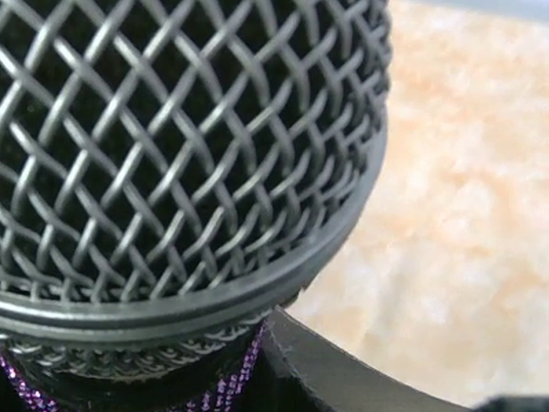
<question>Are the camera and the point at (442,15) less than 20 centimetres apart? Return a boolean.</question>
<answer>False</answer>
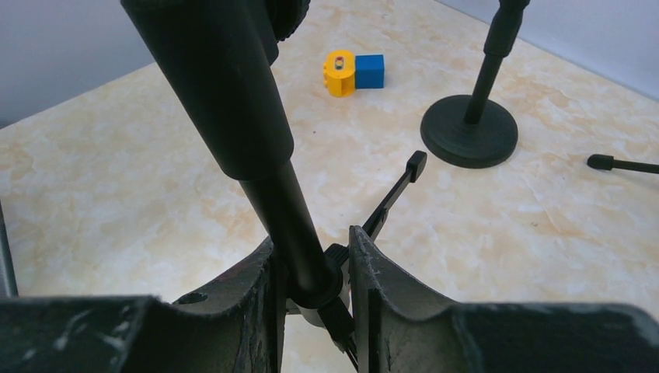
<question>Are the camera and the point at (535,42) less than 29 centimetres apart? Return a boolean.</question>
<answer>False</answer>
